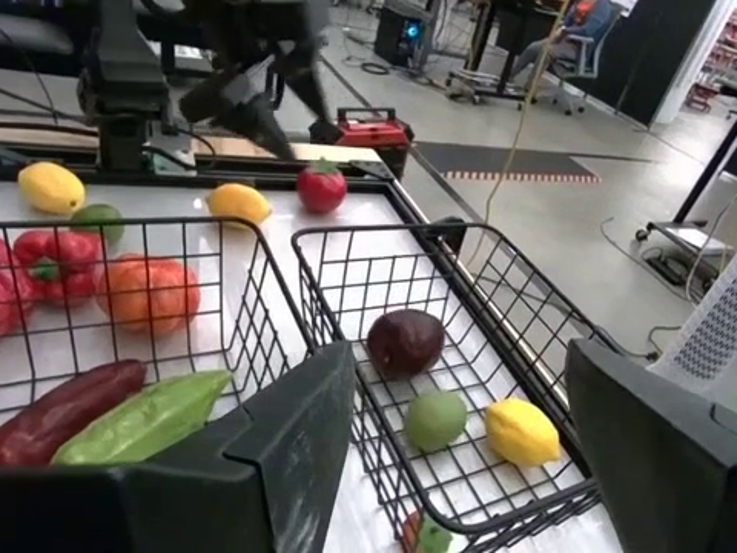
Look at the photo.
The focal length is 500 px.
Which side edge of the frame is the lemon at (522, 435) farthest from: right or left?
Left

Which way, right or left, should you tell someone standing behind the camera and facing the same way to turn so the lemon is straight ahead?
Right

